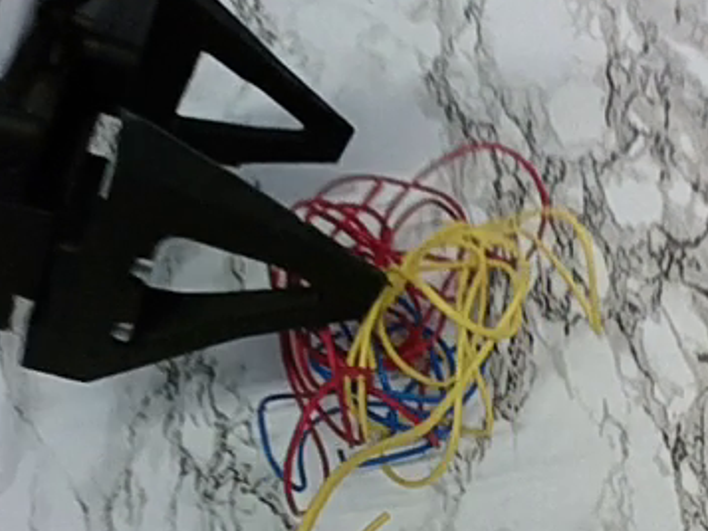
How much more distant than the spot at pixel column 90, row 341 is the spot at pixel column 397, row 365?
Around 0.064 m
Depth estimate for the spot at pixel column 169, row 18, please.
Around 0.193 m
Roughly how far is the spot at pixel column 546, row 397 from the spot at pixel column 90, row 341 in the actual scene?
Around 0.138 m
